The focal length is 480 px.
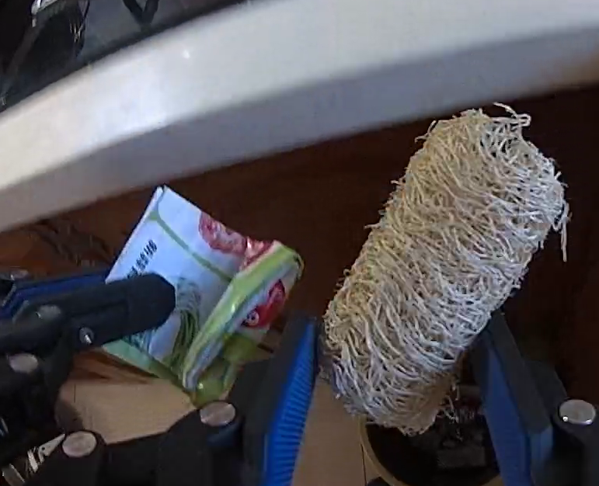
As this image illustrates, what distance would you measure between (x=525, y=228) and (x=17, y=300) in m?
0.14

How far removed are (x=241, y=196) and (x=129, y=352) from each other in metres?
0.18

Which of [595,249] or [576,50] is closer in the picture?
[576,50]

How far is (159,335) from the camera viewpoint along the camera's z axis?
0.14 metres

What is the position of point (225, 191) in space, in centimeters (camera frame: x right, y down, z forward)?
(-4.6, -3.1, 29.4)

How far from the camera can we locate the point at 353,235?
35.5 centimetres

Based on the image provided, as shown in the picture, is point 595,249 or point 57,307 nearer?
point 57,307

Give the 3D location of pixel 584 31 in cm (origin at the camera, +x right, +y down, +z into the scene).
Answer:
(10.8, -8.2, 14.6)

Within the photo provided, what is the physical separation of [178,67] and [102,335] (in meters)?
0.15

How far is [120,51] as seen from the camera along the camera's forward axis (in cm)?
25.2

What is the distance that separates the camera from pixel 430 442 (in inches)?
28.69

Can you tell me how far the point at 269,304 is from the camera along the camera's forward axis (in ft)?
0.46

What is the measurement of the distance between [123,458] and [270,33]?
0.615 ft

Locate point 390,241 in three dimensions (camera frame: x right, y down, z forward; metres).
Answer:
(0.020, 0.000, 0.105)

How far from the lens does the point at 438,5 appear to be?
17.5 cm

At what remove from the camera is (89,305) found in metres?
0.12

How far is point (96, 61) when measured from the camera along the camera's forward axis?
258 mm

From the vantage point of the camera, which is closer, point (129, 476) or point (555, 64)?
point (129, 476)

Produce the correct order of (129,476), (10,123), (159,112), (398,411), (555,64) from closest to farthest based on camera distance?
(129,476), (398,411), (555,64), (159,112), (10,123)

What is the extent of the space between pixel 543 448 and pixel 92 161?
0.754 feet

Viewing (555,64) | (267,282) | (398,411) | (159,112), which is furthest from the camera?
(159,112)

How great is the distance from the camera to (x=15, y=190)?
25.0cm
